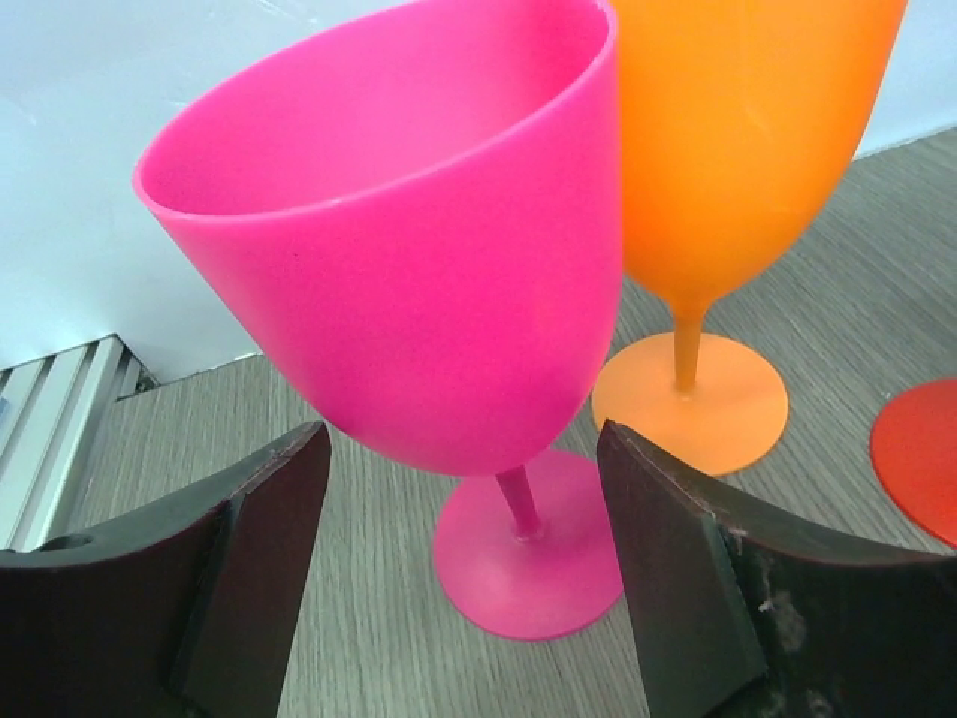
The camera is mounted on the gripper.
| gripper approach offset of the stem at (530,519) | 0.6 cm |
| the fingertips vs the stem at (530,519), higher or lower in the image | higher |
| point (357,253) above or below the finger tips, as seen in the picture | above |
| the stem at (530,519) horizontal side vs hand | right |
